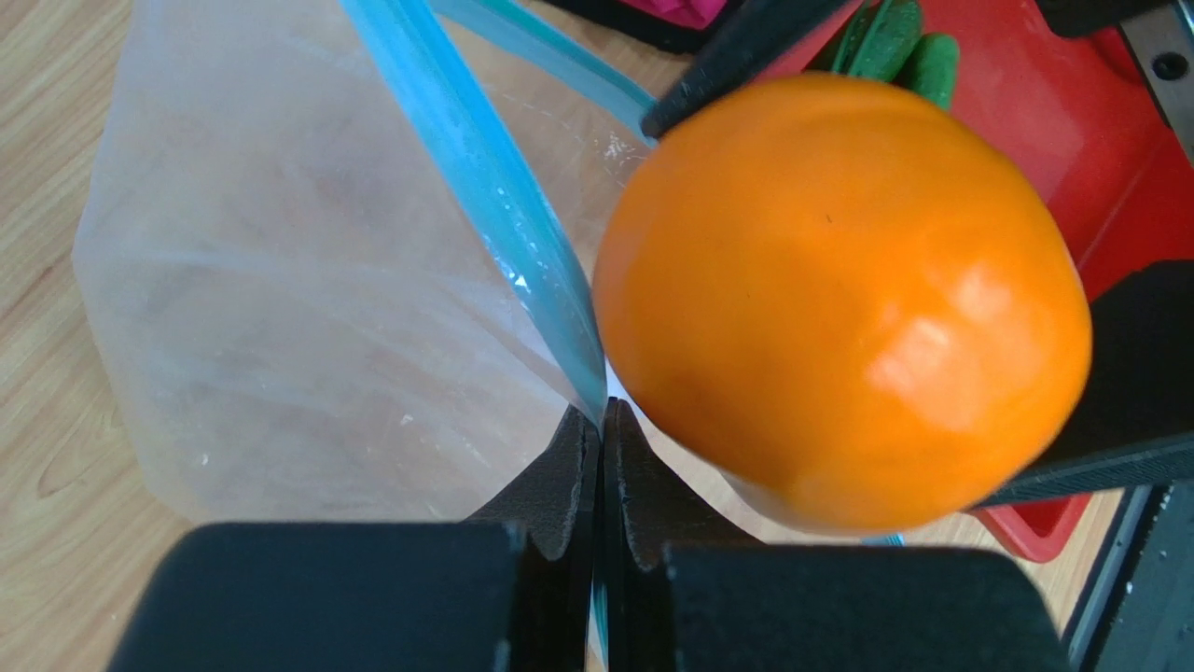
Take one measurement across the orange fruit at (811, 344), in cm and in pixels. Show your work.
True size: about 7.0 cm
Opposite edges: (714, 464), (979, 139)
Size in pixels = sqrt((979 - 714)^2 + (464 - 139)^2) = 419 px
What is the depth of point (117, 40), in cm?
26.2
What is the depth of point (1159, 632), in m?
0.452
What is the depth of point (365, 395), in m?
0.289
